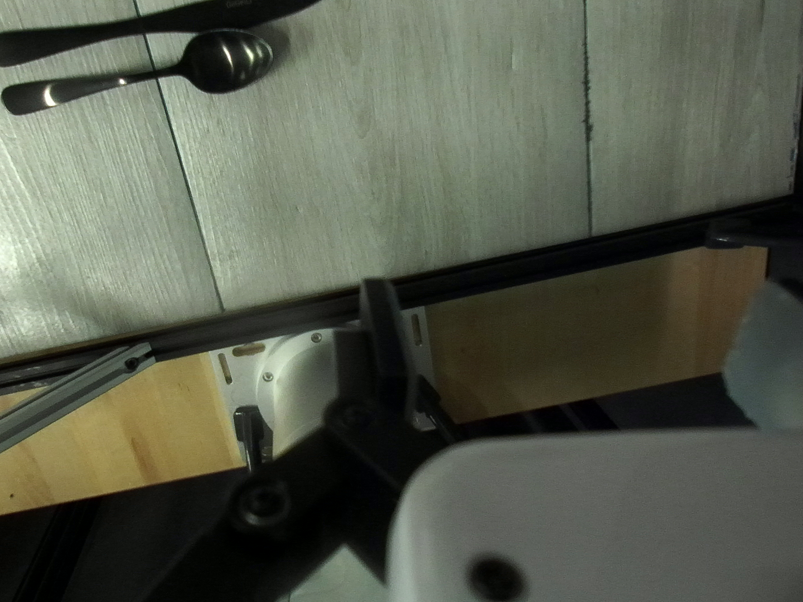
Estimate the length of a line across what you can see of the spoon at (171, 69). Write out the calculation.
Physical size ≈ 19.6 cm
Endpoints: (1, 98), (272, 52)
Size in pixels = √((272 − 1)² + (98 − 52)²) = 275 px
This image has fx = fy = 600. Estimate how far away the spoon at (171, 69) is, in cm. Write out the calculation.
Depth = focal length × physical size / size in pixels = 600 × 19.6 / 275 = 42.8 cm
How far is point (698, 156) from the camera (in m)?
0.458
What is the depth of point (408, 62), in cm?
42.4
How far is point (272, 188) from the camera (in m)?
0.457
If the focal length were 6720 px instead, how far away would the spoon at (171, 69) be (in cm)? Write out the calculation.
Depth = focal length × physical size / size in pixels = 6720 × 19.6 / 275 = 479.0 cm
